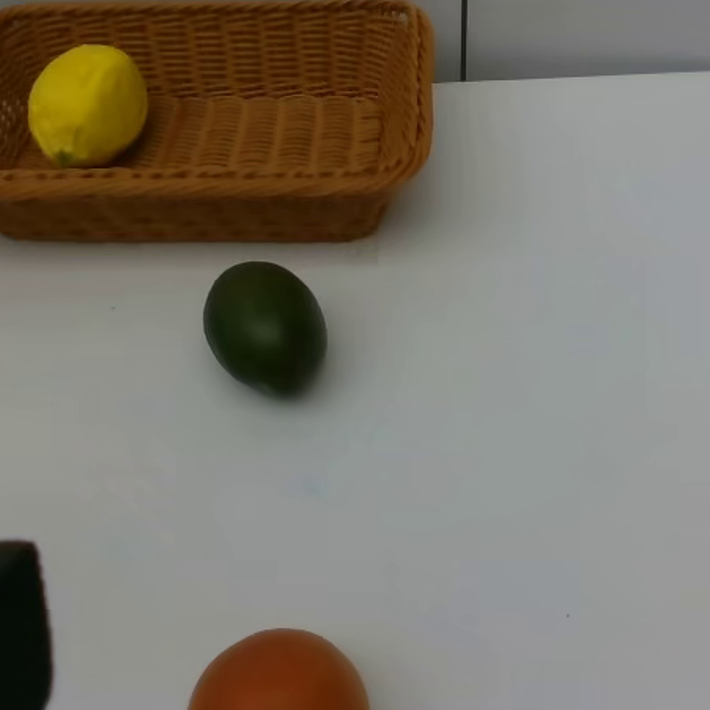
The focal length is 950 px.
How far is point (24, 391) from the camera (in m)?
0.51
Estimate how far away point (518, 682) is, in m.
0.39
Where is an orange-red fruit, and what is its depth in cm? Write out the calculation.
Position in the image: (281, 676)
Endpoints: (205, 669), (356, 669)
Size in the image = 356 - 205 = 151 px
True size: about 5.6 cm
Depth = focal length * true size / size in the image = 950 * 5.6 / 151 = 35.2 cm
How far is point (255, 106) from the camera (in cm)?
70.7
